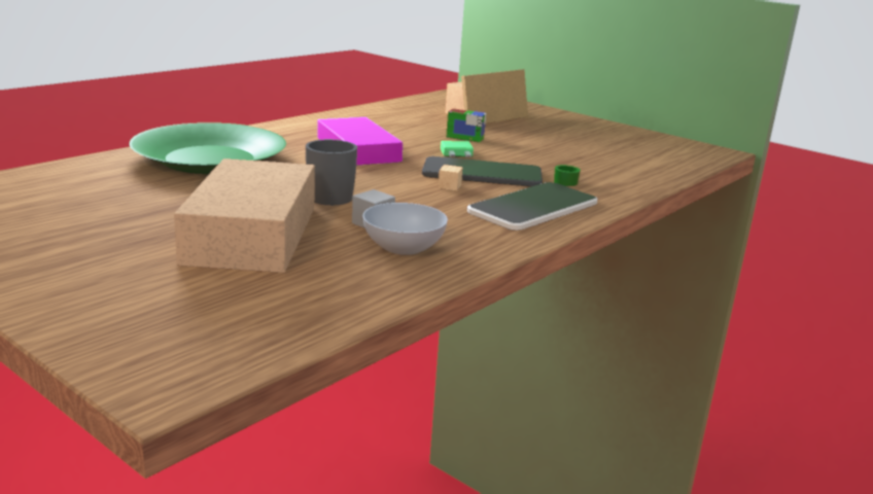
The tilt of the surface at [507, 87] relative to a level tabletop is 76 deg.
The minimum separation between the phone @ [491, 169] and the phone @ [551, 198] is 6 millimetres.
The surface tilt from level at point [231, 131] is 31 deg.
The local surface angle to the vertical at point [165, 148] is 67 deg.
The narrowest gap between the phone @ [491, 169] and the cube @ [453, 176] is 14 millimetres.
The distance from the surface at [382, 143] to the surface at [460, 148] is 119 millimetres.
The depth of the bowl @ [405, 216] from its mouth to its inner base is 29 millimetres.
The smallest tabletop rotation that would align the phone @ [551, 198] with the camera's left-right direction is 45 deg.
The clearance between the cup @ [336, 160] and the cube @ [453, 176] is 110 millimetres.
